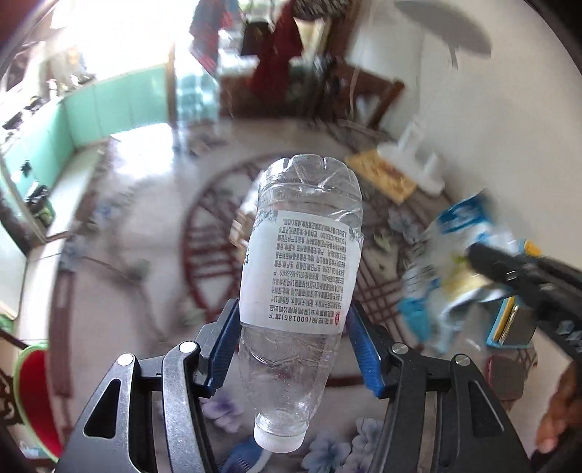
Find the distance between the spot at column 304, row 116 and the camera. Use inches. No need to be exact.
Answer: 40 inches
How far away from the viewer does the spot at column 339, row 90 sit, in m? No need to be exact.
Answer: 0.79 metres
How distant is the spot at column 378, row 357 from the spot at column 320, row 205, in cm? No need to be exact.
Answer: 7 centimetres
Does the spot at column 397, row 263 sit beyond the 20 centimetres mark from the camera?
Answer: yes
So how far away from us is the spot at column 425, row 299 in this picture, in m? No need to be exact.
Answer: 0.11 metres
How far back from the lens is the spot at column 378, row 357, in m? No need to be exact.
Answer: 0.07 metres
